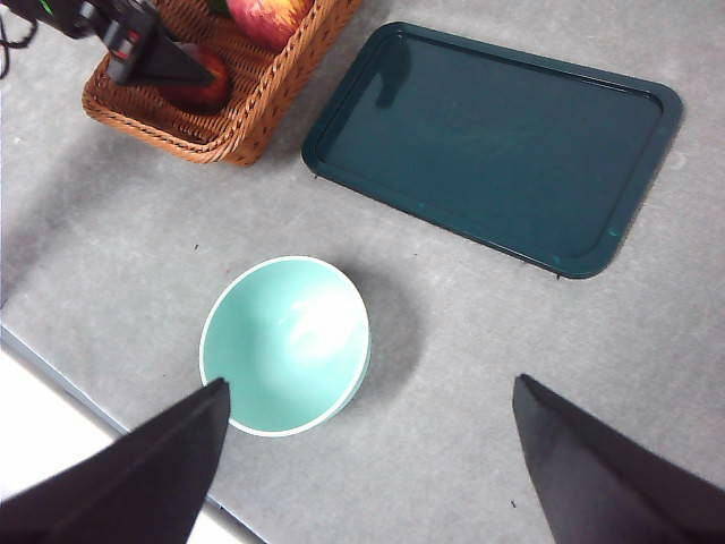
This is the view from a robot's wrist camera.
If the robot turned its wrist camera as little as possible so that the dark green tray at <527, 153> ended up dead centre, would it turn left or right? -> right
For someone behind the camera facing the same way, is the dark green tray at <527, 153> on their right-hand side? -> yes
